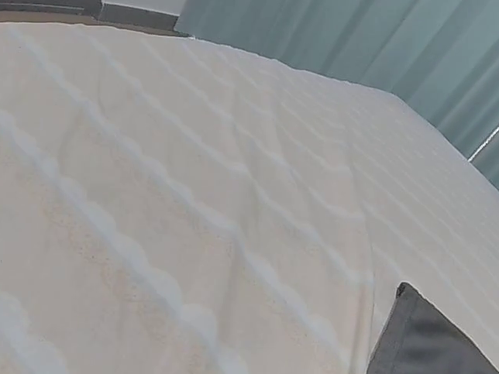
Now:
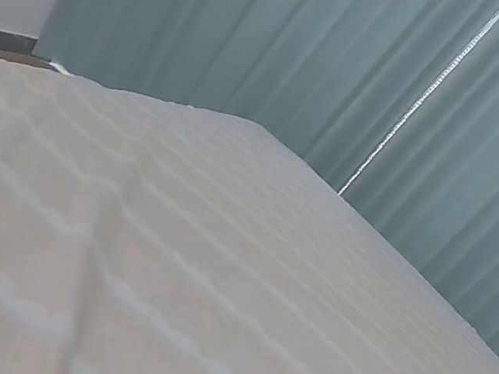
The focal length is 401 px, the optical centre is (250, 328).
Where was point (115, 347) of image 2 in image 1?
[380, 236]
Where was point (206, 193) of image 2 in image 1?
[387, 155]
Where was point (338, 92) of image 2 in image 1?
[466, 66]
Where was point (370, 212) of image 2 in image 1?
[497, 179]
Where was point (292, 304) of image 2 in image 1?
[455, 236]
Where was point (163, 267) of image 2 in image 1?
[385, 200]
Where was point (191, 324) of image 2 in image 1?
[408, 233]
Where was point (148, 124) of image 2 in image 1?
[334, 100]
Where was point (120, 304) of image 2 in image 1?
[374, 216]
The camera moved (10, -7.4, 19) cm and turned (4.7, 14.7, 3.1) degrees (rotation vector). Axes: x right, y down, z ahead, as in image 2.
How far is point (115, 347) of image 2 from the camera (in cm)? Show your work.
Match in image 1: (380, 236)
Lens distortion: too large to triangulate
Estimated depth ≈ 22.1 cm
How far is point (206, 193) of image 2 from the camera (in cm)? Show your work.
Match in image 1: (387, 155)
Lens distortion: too large to triangulate
Estimated depth ≈ 47.3 cm
